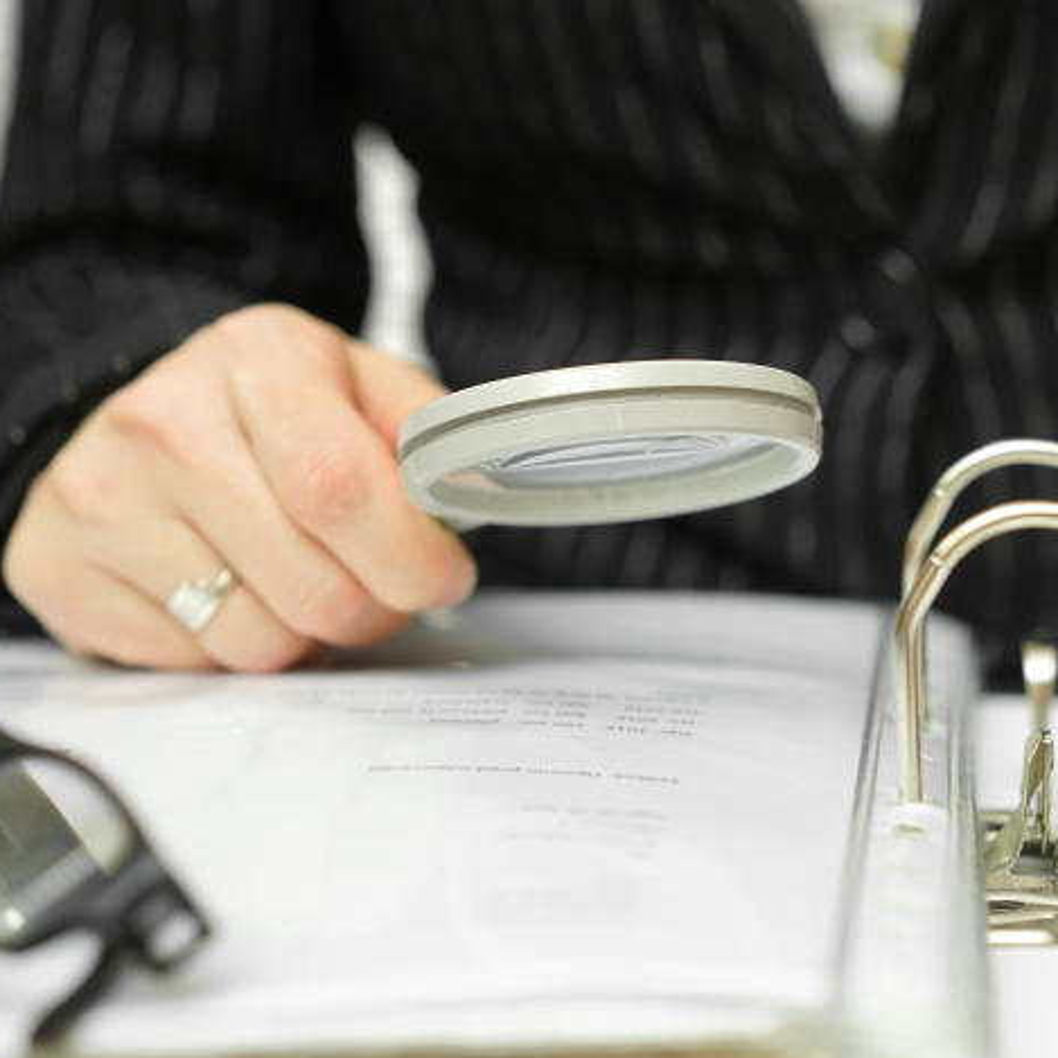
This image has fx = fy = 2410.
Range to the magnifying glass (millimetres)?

476 millimetres

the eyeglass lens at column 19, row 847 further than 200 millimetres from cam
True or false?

true

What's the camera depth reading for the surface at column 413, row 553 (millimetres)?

545 millimetres

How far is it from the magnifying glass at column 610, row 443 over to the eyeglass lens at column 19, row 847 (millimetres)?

142 millimetres

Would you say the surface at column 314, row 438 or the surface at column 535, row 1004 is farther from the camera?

the surface at column 314, row 438

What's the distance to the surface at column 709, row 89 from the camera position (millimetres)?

705 millimetres

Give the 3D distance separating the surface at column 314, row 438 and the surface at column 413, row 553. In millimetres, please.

35 millimetres

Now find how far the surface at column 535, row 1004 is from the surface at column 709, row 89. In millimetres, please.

407 millimetres

